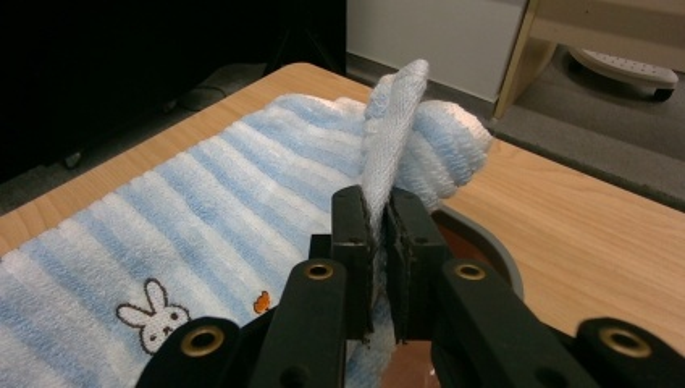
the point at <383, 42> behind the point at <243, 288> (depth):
1.31 m.
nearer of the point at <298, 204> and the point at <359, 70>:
The point at <298, 204>.
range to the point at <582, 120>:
1.29 m.
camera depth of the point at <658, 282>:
0.24 m.
